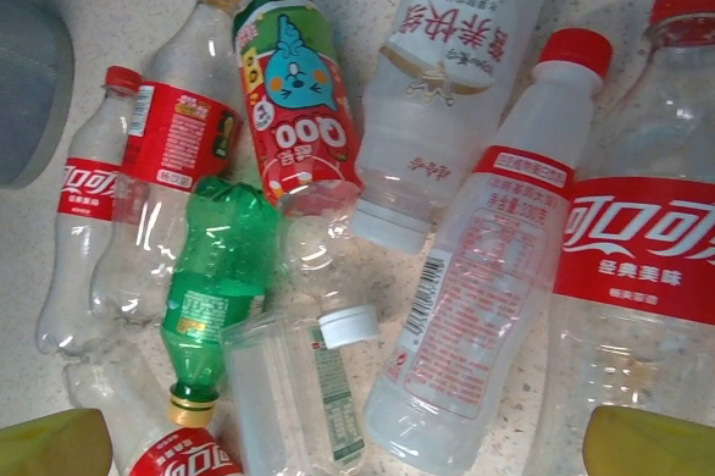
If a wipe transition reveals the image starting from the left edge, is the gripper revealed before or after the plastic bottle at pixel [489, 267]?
before
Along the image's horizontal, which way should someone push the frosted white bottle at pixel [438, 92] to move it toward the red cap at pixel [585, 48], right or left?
right
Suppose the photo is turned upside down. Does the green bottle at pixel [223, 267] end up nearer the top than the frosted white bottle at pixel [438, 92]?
yes
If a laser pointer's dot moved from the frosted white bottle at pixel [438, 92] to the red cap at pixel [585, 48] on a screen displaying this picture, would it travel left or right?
right
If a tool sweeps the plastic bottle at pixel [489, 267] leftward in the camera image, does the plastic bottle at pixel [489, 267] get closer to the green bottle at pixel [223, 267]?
yes
